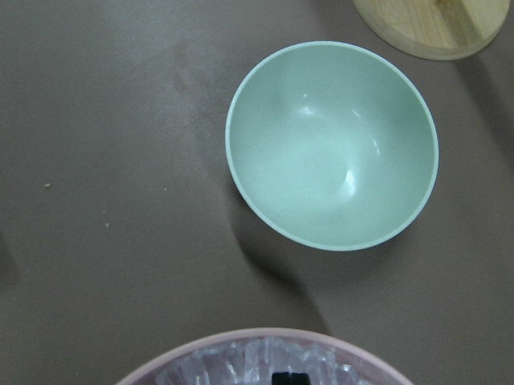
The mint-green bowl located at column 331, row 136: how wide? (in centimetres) approximately 13.4 centimetres
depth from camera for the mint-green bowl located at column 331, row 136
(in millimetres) approximately 285 millimetres
